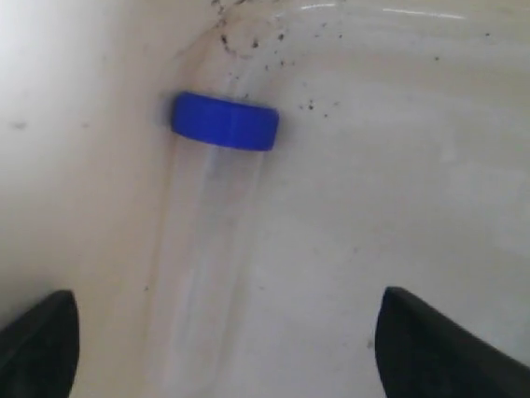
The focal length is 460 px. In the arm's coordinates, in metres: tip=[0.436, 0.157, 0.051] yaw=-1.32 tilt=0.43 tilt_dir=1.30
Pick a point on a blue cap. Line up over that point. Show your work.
Blue cap: pixel (224, 121)
Where the gripper would land: (271, 275)
Gap right in the picture ~ -0.009 m
Gap up in the picture ~ 0.052 m
Picture right, in the arm's axes = (cos(yaw), sin(yaw)) = (cos(-1.32), sin(-1.32)) = (0.248, -0.969)
Picture up, in the arm's axes = (-sin(yaw), cos(yaw)) = (0.969, 0.248)
Move = gap right * picture right + gap up * picture up = -0.009 * (0.248, -0.969) + 0.052 * (0.969, 0.248) = (0.048, 0.022) m
New position = tip + move = (0.436, 0.157) + (0.048, 0.022) = (0.484, 0.179) m
Distance to move = sqrt(0.048**2 + 0.022**2) = 0.053 m
Lined up before the move (within 0.02 m)? 0.053 >= 0.02, so no
